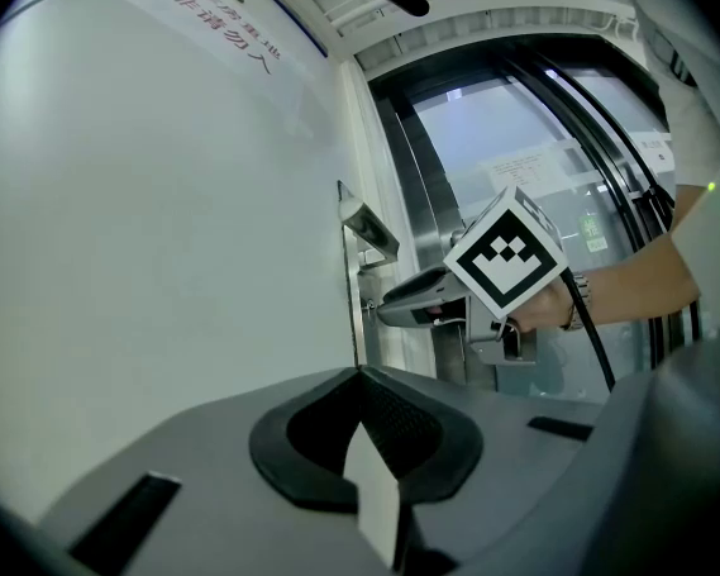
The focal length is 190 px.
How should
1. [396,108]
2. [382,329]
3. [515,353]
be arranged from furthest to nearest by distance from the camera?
[396,108] → [382,329] → [515,353]

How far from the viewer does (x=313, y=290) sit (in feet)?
0.608

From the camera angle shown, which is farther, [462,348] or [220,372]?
[462,348]

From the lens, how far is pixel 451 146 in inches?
27.32

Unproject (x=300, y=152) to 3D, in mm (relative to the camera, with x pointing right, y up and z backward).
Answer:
(-74, 170, -199)

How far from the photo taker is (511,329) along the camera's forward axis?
0.522ft

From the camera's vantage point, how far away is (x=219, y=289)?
4.04 inches

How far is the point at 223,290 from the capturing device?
0.345 ft

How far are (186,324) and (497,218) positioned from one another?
0.642 feet

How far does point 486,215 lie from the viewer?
10.7cm

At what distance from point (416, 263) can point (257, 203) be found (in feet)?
1.093

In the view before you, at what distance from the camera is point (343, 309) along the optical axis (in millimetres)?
225

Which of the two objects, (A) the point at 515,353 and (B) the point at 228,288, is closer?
(B) the point at 228,288

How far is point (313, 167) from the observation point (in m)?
0.220

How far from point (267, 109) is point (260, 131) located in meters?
0.046

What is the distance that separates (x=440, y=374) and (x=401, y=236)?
0.424 metres

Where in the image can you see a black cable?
(589, 327)

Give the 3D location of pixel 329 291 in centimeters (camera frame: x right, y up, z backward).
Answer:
(-3.3, -0.4, -20.8)
